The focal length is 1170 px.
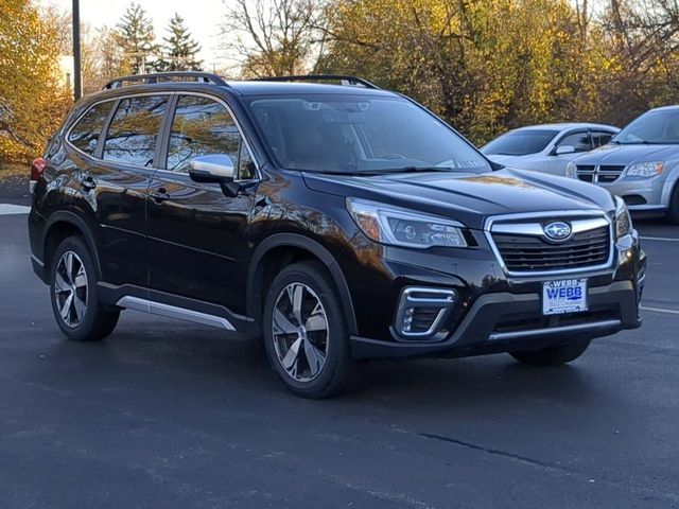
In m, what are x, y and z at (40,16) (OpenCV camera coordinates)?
(-8.59, -6.85, 33.62)

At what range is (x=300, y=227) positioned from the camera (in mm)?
6219

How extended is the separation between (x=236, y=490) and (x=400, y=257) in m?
1.56

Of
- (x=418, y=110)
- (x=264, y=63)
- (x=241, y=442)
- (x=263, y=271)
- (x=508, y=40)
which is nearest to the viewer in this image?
(x=241, y=442)

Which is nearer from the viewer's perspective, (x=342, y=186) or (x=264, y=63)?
(x=342, y=186)

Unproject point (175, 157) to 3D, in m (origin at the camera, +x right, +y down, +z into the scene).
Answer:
(-1.02, -0.61, 7.30)

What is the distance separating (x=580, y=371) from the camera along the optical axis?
7.04 m

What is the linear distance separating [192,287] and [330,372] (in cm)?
124

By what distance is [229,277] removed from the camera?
22.0 feet

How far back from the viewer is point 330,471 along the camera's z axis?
511cm

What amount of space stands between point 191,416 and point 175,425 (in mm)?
204

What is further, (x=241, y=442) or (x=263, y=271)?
(x=263, y=271)

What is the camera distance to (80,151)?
824cm

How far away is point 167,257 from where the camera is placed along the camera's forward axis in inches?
281

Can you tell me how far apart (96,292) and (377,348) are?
8.83 feet

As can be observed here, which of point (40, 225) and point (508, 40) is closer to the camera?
point (40, 225)

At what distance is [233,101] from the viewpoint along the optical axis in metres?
7.01

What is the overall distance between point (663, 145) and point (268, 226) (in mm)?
11213

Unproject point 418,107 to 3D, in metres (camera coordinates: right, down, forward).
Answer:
(0.53, -0.99, 7.88)

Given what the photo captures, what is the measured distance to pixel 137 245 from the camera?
24.2 ft

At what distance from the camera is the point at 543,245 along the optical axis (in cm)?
600

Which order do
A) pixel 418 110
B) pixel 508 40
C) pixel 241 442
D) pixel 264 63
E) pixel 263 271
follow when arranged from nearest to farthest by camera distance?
1. pixel 241 442
2. pixel 263 271
3. pixel 418 110
4. pixel 508 40
5. pixel 264 63

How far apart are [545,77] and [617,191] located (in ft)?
54.8
